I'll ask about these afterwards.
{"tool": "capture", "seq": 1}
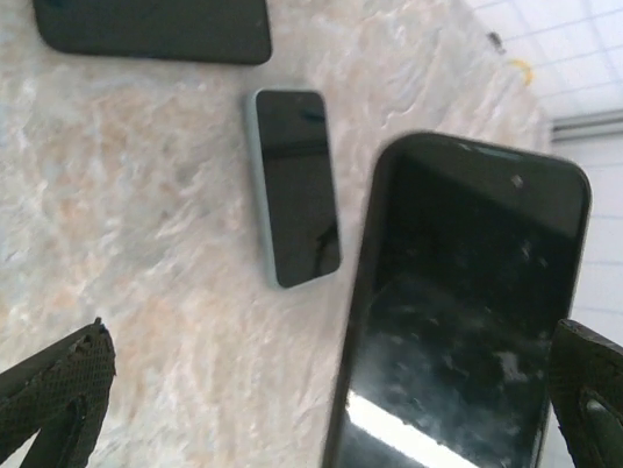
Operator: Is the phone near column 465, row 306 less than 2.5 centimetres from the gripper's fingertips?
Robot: nope
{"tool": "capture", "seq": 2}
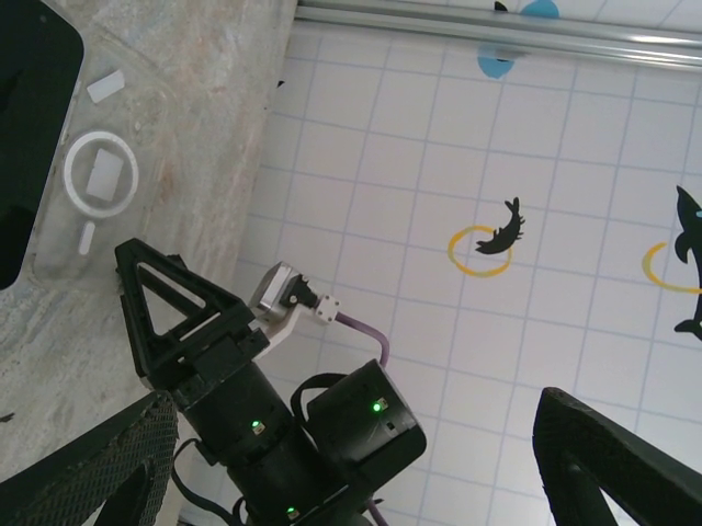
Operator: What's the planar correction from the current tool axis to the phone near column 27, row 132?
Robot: You'd go 16.6 centimetres to the left and 3.4 centimetres up.
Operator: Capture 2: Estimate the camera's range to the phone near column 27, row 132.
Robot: The phone near column 27, row 132 sits about 21.6 centimetres away.
